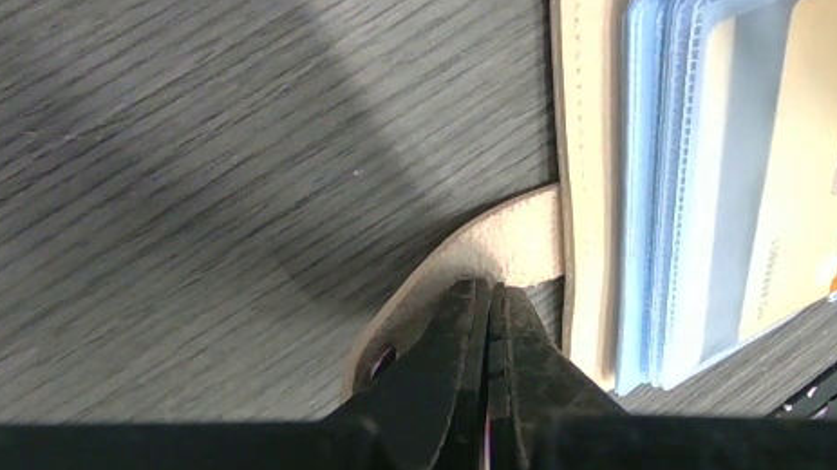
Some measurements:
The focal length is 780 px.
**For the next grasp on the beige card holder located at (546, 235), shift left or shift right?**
right

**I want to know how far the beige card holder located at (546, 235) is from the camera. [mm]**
151

